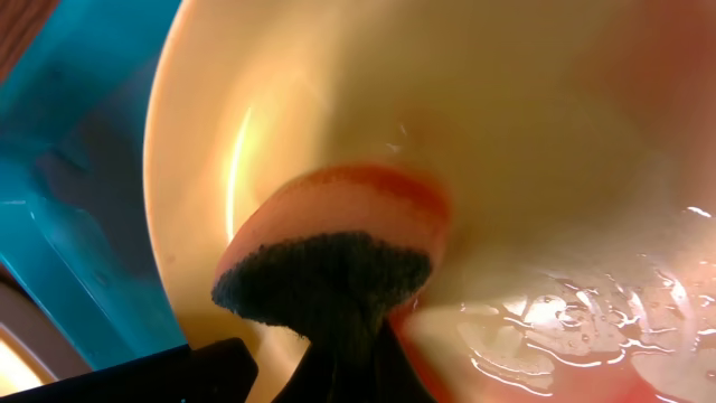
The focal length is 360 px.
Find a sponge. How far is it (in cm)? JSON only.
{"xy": [331, 256], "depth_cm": 7.8}
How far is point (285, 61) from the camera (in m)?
0.082
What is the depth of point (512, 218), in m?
0.080
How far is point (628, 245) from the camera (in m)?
0.073
